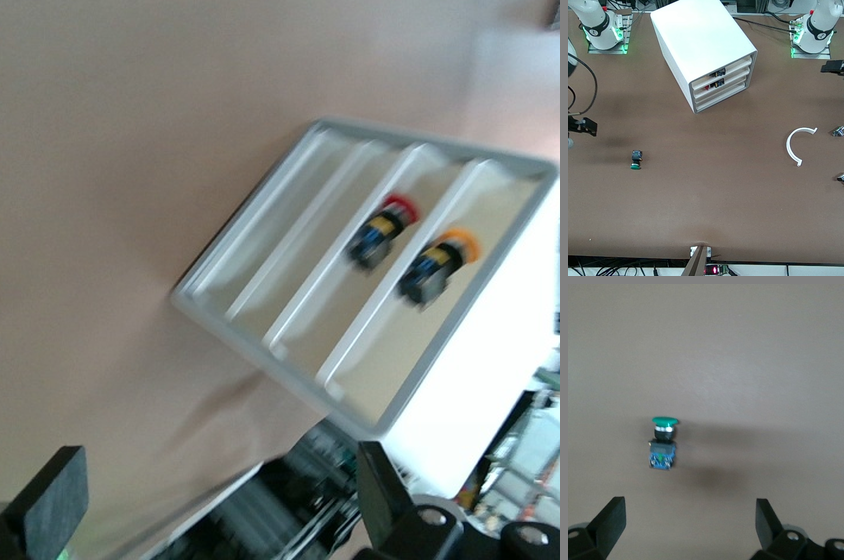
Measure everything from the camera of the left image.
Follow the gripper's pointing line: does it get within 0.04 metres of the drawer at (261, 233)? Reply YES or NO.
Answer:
NO
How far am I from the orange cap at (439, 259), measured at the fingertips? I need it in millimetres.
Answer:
300 millimetres
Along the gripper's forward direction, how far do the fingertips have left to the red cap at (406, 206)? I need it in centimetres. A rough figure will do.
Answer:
29 centimetres
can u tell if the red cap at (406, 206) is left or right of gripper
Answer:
Right
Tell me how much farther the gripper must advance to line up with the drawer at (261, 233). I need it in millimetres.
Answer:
373 millimetres
